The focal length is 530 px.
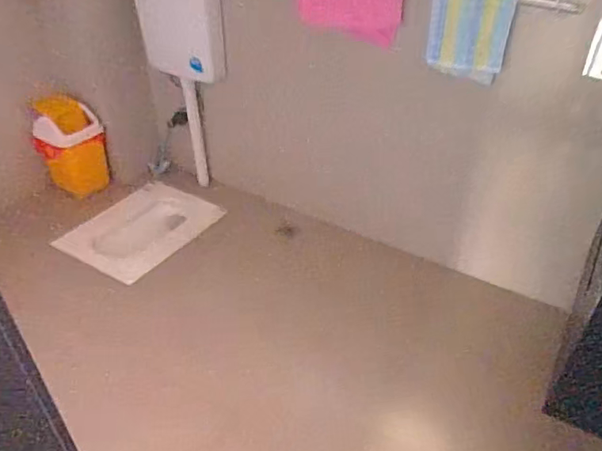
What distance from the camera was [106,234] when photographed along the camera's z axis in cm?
226.8

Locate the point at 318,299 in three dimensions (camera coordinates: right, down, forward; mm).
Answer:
(71, 276, 1939)

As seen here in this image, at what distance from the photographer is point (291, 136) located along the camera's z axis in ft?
7.148

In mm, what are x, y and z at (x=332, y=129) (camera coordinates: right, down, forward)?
(130, -379, 2115)

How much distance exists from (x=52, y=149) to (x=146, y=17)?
0.664m

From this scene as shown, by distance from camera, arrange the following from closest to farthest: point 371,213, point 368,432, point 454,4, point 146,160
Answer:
point 454,4 → point 368,432 → point 371,213 → point 146,160

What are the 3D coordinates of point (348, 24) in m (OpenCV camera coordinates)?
(0.175, -0.704, 1.899)

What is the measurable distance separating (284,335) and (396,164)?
2.549 feet

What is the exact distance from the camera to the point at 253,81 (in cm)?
211.0

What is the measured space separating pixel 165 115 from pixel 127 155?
9.90 inches

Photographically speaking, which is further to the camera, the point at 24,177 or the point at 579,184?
the point at 24,177

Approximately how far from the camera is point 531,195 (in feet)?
5.786

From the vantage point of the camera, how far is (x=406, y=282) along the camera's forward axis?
1.938 m

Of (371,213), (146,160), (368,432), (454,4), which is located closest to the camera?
(454,4)

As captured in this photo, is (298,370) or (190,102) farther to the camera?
(190,102)

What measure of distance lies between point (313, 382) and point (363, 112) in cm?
102.5

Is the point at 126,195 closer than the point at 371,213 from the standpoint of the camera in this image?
No

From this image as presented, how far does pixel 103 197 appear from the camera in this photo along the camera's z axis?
7.898ft

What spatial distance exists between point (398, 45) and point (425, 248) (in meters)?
0.754

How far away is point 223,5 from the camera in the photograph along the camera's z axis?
6.325ft

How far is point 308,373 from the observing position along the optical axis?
1.885 metres

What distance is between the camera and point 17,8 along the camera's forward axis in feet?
6.554

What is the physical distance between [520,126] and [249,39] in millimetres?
1016
